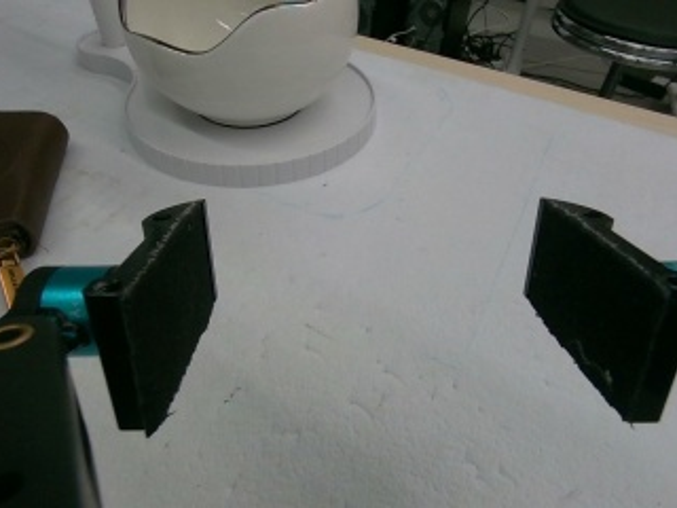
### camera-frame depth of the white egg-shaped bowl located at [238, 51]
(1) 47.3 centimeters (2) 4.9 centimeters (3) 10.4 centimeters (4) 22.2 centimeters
4

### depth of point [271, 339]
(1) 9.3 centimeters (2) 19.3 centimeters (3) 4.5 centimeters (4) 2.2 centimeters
2

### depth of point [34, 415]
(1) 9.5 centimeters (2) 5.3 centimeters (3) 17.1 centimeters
2

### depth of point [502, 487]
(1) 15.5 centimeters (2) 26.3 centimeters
1

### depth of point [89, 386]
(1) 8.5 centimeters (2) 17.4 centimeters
2

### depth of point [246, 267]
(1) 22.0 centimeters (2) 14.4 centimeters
1

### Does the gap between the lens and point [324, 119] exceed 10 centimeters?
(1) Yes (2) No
1

